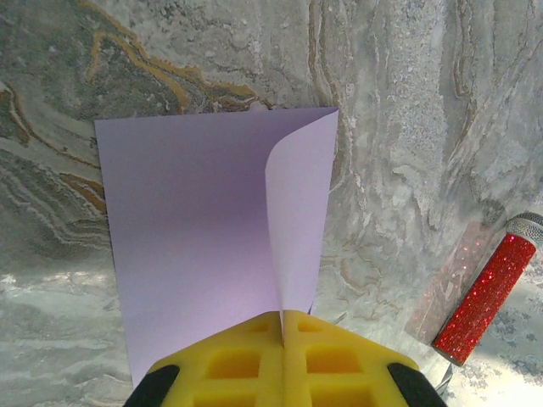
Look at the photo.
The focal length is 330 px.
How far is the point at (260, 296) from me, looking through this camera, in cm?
15.1

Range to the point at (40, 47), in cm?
7.2

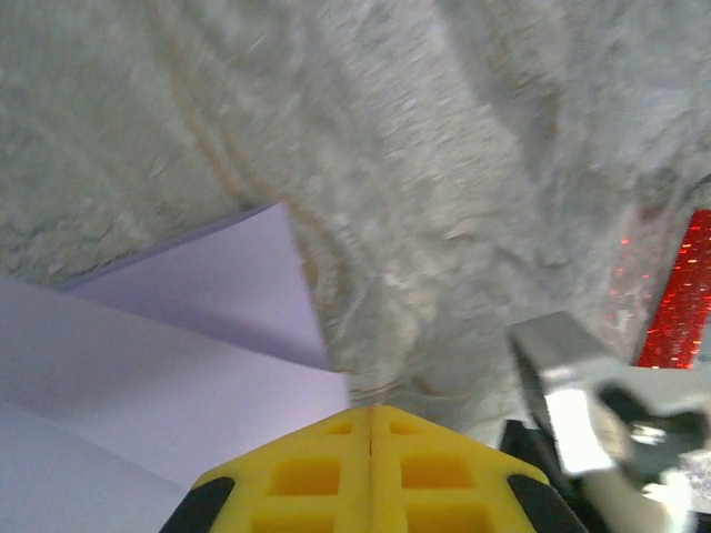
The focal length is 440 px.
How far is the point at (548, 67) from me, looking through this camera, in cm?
21.0

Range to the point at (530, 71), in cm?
20.0

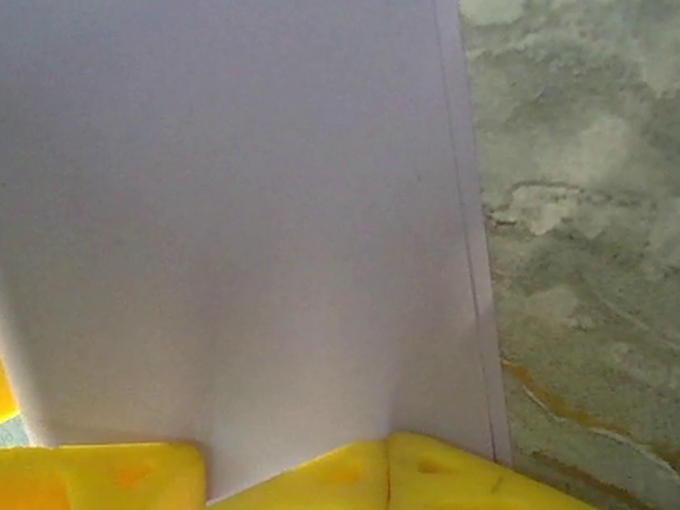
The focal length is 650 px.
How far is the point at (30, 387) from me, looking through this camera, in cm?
13.1

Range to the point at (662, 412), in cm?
6.6

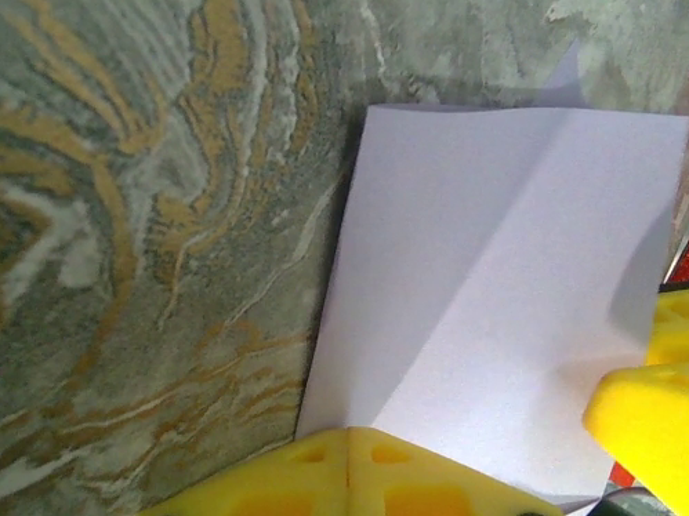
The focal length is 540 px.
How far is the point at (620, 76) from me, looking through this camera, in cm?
13.4

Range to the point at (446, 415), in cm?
11.0

